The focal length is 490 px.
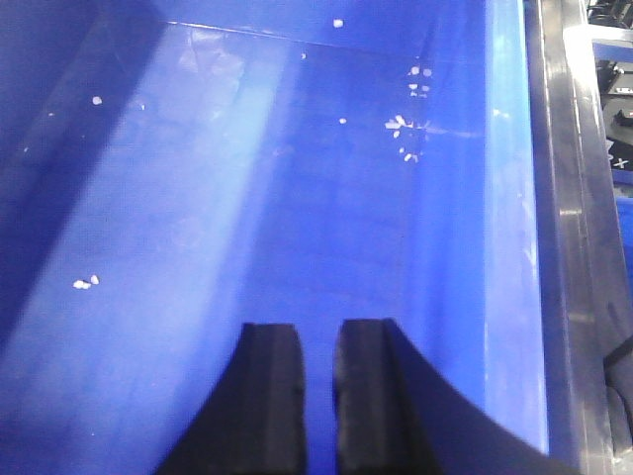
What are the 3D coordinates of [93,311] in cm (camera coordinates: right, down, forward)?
(-14.4, 6.1, 32.7)

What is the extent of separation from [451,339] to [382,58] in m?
0.313

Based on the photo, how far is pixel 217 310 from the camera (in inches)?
12.99

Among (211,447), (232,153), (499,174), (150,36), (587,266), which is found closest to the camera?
(211,447)

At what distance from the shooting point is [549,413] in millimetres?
309

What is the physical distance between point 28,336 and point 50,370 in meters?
0.029

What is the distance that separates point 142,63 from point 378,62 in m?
0.217

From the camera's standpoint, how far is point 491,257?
0.171 m

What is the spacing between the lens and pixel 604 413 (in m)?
0.282

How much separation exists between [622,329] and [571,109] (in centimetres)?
19.5

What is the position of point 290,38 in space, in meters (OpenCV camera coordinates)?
(-0.020, -0.175, 0.472)

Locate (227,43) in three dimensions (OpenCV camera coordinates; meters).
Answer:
(-0.079, -0.169, 0.469)

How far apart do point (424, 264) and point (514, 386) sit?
0.189 meters

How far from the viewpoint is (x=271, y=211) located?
1.221 feet

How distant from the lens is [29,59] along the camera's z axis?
0.395 metres

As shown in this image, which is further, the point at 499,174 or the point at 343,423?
the point at 499,174

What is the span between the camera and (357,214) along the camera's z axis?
374mm

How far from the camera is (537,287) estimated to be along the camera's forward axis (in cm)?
16.6

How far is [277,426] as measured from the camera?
0.075m

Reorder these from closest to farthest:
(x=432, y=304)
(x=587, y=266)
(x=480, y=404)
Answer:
1. (x=480, y=404)
2. (x=432, y=304)
3. (x=587, y=266)

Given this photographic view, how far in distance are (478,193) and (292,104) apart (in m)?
0.261

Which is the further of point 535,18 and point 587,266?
point 535,18

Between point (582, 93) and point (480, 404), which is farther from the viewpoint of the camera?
point (582, 93)
